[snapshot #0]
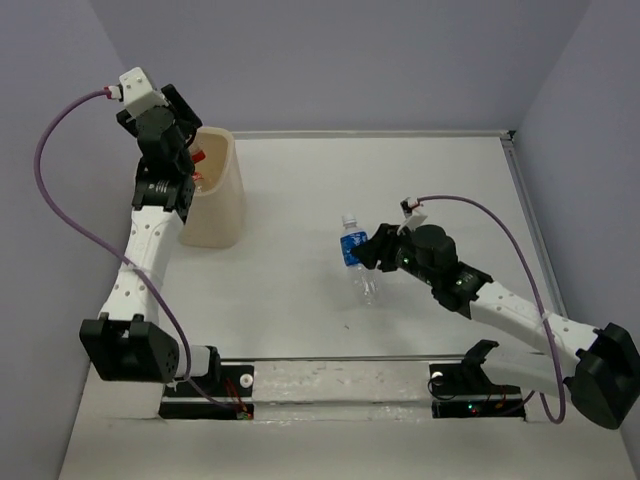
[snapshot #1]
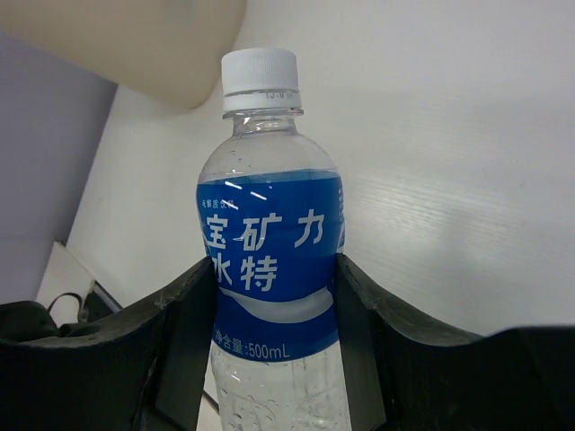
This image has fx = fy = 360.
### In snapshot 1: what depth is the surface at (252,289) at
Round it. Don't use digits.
Twelve centimetres.

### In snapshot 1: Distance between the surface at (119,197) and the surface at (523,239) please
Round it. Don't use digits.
Fifty-four centimetres.

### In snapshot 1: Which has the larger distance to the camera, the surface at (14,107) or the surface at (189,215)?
The surface at (14,107).

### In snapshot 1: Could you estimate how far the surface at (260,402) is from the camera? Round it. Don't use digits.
Thirteen centimetres.

